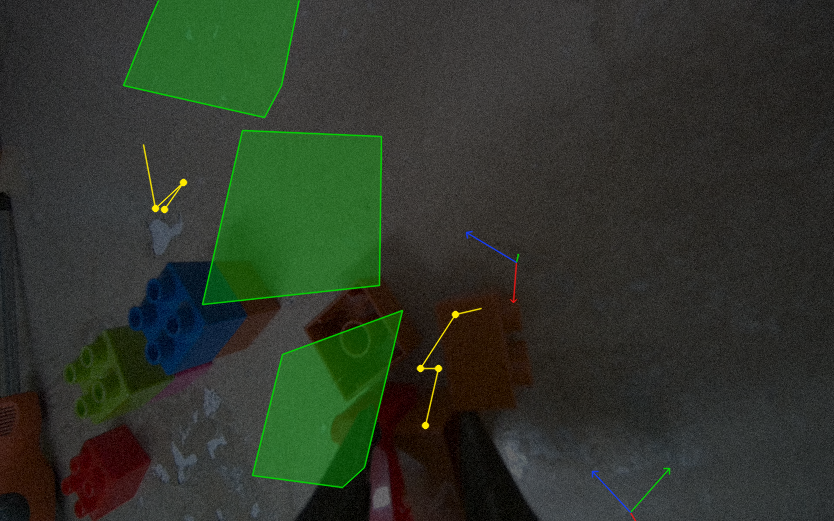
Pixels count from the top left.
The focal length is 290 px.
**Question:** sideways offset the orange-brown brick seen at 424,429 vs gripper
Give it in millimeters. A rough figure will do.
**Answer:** right by 2 millimeters

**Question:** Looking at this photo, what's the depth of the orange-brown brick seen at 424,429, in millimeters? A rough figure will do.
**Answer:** 92 millimeters

